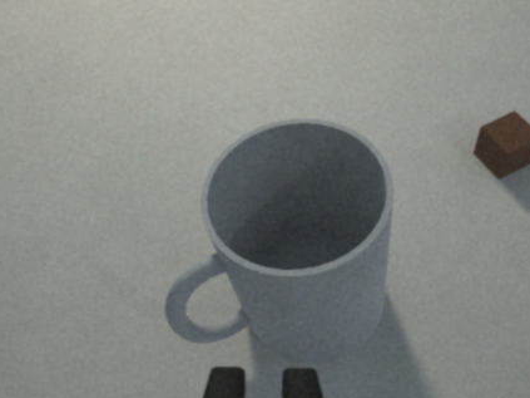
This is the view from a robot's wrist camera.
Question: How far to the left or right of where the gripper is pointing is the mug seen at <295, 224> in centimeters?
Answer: right by 1.6 centimeters

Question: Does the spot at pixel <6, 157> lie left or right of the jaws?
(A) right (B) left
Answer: B

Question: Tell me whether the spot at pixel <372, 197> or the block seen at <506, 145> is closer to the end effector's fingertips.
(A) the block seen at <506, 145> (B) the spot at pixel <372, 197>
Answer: B

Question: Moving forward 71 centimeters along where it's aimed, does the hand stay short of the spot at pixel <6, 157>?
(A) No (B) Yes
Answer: A

